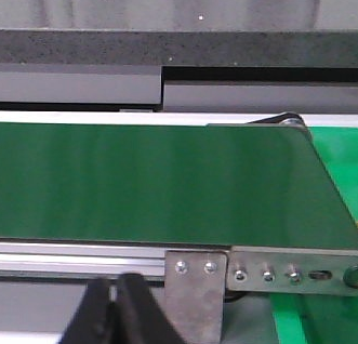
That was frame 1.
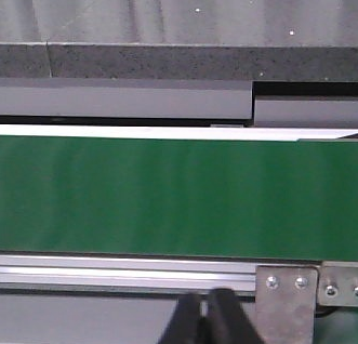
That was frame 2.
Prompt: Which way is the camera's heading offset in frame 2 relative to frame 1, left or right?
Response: left

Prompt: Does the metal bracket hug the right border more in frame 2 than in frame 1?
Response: yes

